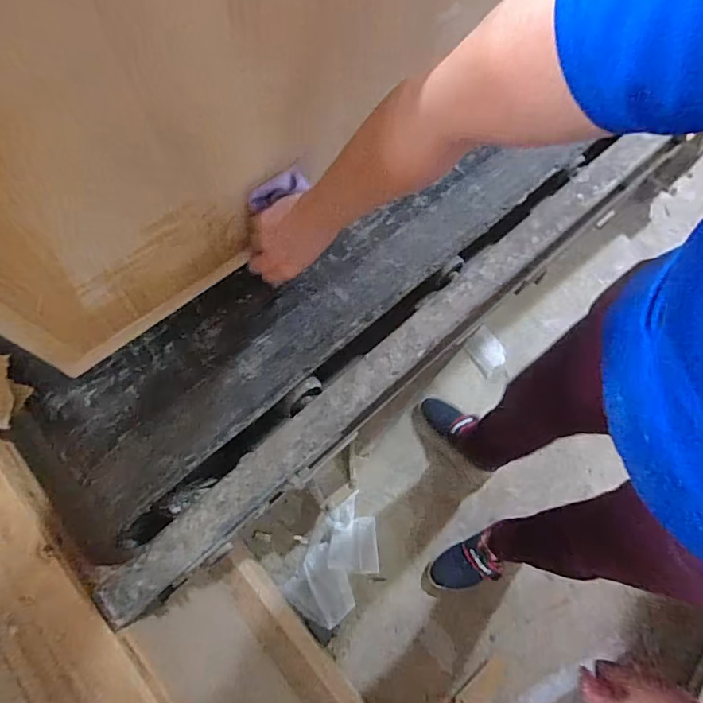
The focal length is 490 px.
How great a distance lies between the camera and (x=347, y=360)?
2.271 feet

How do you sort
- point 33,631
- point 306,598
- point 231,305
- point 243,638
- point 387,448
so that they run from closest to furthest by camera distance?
point 33,631 < point 231,305 < point 243,638 < point 306,598 < point 387,448

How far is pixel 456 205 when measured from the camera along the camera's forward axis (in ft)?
2.146

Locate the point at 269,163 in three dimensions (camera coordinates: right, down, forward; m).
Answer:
(-0.089, -0.203, 0.524)

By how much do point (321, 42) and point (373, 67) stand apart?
84mm

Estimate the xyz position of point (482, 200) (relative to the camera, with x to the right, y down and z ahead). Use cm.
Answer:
(17.7, -20.5, 65.8)

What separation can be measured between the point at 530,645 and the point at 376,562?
376mm

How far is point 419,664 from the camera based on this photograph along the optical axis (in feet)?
3.491

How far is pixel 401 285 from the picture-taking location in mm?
616

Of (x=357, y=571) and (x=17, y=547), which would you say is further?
(x=357, y=571)

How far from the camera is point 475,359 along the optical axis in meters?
1.331

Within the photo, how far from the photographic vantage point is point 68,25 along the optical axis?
12.39 inches

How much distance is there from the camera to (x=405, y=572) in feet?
3.743

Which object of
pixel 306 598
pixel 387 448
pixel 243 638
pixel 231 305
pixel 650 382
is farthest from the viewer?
pixel 387 448

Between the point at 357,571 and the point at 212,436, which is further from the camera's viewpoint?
the point at 357,571

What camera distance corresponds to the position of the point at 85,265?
457 mm

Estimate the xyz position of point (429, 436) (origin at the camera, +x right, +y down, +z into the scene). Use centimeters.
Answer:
(19.9, 21.7, 123.2)

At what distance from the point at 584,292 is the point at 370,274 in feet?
3.187

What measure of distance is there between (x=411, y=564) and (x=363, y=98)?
0.999m

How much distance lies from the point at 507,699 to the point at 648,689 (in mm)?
712

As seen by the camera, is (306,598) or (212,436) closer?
(212,436)

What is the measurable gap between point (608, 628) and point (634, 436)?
3.003 feet

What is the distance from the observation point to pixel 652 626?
1.058m
